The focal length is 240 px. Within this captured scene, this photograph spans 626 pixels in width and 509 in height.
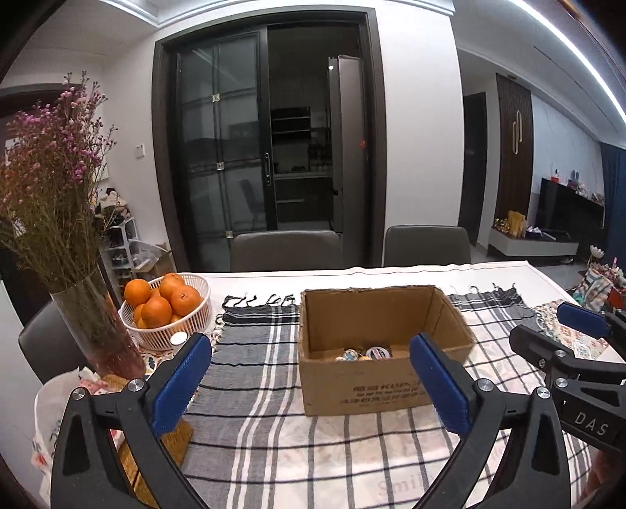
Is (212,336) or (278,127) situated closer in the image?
(212,336)

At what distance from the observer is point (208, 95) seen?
1.222m

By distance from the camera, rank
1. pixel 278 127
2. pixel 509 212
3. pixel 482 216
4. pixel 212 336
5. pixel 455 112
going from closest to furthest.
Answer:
pixel 212 336 < pixel 455 112 < pixel 509 212 < pixel 482 216 < pixel 278 127

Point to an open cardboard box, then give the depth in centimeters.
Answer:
(376,388), 28.1 centimeters

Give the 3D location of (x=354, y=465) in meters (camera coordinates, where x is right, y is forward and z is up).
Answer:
(0.061, 0.244, -0.275)

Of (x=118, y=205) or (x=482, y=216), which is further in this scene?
(x=482, y=216)

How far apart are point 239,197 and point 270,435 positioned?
153.3cm

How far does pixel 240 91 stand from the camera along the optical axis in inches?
48.15

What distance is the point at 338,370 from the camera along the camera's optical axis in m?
0.263

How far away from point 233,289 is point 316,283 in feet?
0.802

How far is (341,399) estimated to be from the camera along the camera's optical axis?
296 mm

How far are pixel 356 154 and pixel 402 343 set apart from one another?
1461mm

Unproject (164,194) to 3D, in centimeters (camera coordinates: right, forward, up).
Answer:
(-104.5, 143.8, 51.7)

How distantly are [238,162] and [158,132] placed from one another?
654 millimetres

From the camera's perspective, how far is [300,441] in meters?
0.286

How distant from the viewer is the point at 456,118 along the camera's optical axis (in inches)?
46.17

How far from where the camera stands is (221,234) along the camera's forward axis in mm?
1705

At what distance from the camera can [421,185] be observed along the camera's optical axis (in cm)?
140.6
